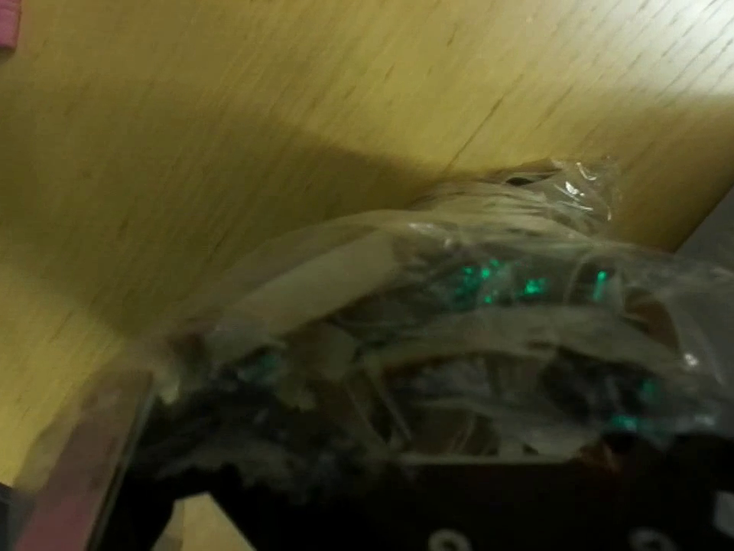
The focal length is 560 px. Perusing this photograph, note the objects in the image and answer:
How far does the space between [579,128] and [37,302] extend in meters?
0.266

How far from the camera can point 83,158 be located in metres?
0.240

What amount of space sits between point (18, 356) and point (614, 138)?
0.307 metres

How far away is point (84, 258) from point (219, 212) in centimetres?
7.3

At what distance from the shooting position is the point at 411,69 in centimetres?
22.7

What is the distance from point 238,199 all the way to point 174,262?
0.046m

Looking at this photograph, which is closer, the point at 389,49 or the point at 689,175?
the point at 389,49

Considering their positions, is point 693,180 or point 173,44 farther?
point 693,180

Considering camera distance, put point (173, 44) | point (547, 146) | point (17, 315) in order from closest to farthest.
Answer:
point (173, 44) → point (547, 146) → point (17, 315)

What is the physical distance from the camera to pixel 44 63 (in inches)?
8.73

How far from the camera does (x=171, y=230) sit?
255mm

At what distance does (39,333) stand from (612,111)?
28.9 cm

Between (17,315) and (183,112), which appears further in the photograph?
(17,315)

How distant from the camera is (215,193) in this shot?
248 mm

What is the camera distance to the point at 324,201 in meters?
0.250

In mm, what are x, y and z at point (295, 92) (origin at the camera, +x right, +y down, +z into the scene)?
(-30, -75, 229)

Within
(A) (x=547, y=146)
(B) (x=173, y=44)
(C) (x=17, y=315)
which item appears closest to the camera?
(B) (x=173, y=44)

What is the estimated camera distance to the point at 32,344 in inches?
11.11

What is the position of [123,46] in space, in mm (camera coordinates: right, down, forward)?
(-99, -93, 220)

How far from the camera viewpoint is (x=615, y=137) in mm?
240

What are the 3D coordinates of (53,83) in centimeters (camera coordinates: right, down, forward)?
(-13.2, -8.1, 22.5)

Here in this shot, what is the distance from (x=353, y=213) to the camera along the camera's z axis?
0.830 ft

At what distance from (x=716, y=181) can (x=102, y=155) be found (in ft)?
0.863
